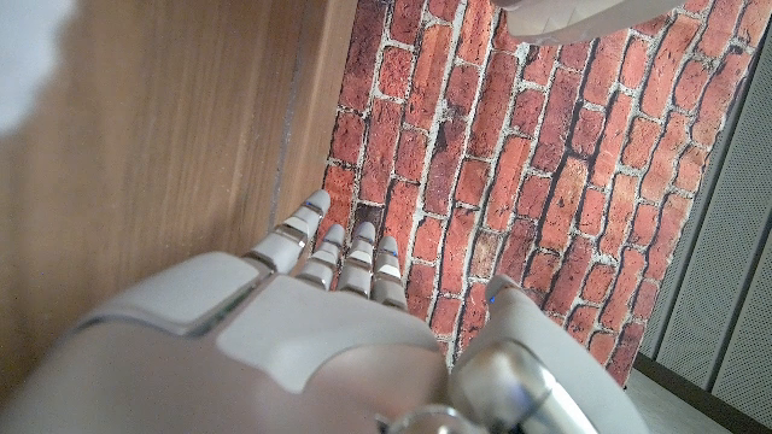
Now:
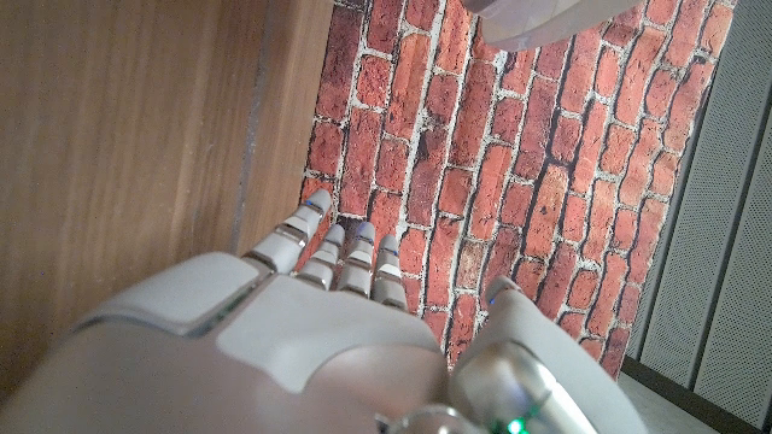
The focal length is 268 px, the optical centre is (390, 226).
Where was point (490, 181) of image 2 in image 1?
[507, 173]
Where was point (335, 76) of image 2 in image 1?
[359, 67]
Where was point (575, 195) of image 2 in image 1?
[594, 189]
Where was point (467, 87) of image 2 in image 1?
[488, 78]
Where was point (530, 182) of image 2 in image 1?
[548, 175]
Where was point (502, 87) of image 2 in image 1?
[523, 78]
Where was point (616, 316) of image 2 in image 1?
[631, 311]
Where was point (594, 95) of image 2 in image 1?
[619, 87]
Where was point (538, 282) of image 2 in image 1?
[552, 274]
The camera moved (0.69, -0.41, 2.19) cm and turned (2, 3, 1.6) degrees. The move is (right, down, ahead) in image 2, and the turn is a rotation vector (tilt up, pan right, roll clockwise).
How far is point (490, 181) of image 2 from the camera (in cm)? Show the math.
In image 1: (507, 173)
Lens distortion: small
Without the rotation = (507, 173) rotated by (-2, -3, -1.6) degrees = (489, 181)
Shift in x = 489 - 490 = -1 px, too small to triangulate
Depth ≈ 56.7 cm
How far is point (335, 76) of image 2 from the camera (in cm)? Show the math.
In image 1: (359, 67)
Lens distortion: small, but non-square pixels can throw off triangulation
Depth ≈ 49.8 cm
